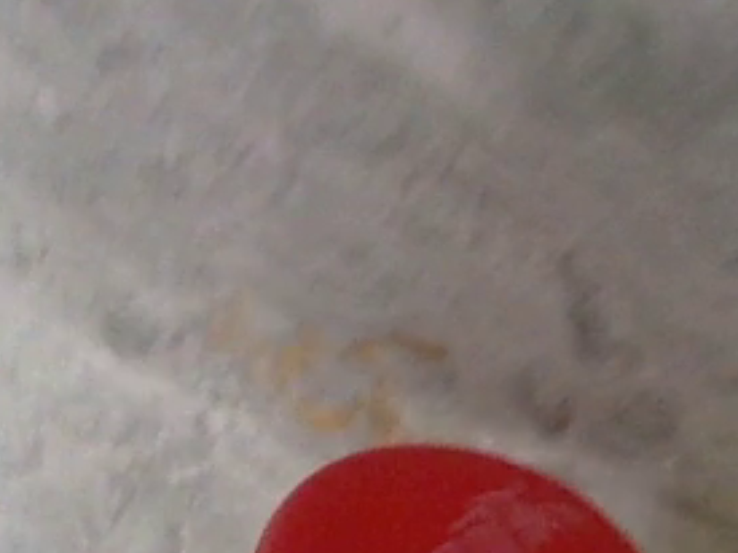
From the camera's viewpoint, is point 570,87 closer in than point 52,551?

yes

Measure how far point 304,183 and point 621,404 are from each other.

3.6 centimeters

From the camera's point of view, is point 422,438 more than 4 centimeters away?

yes

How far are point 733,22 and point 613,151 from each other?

1.4 centimeters

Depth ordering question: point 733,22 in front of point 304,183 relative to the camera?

yes

